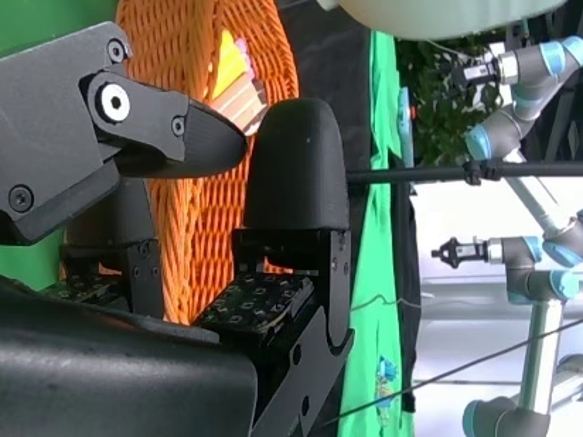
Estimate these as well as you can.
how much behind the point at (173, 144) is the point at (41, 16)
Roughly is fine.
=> roughly 181 millimetres
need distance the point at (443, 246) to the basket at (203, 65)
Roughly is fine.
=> roughly 1378 millimetres
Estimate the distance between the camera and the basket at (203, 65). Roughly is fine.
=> roughly 280 millimetres
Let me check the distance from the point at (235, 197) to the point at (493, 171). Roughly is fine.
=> roughly 587 millimetres
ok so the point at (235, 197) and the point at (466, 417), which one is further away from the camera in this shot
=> the point at (466, 417)
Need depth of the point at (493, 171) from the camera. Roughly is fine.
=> roughly 888 millimetres
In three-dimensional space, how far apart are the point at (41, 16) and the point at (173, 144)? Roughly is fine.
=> roughly 231 millimetres
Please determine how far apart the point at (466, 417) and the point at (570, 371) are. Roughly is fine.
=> roughly 366 millimetres
